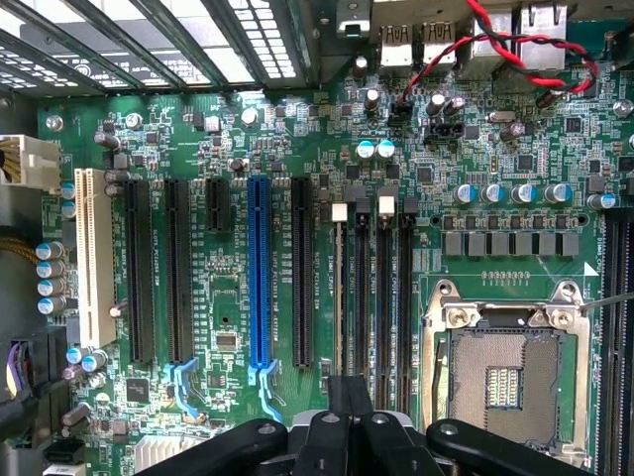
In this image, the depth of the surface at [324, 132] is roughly 19cm.
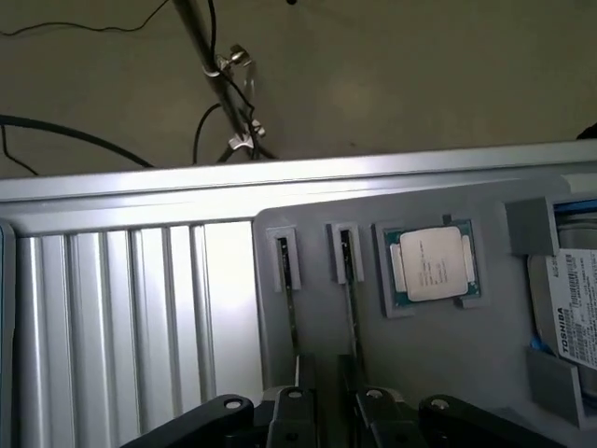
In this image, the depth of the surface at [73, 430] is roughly 22cm.
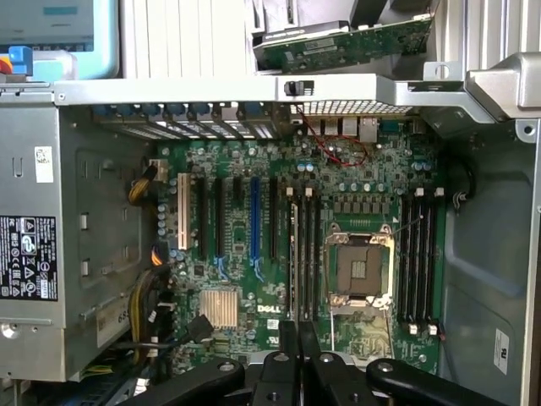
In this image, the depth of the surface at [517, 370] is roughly 24cm.
